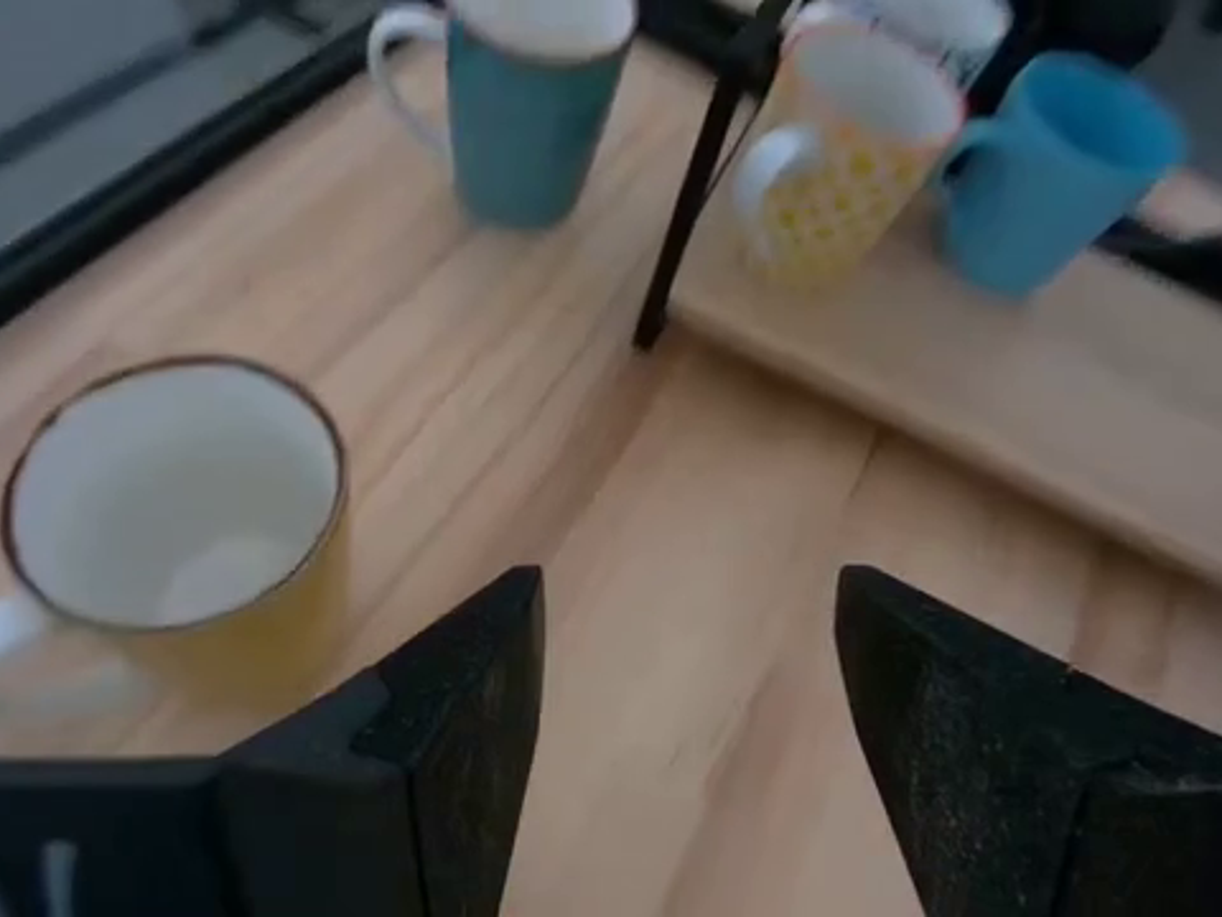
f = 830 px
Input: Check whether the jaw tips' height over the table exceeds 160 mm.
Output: Yes
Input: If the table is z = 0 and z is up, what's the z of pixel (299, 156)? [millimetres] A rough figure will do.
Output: About 0 mm
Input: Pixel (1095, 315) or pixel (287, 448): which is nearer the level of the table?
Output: Pixel (1095, 315)
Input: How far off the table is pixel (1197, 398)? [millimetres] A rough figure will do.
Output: About 42 mm
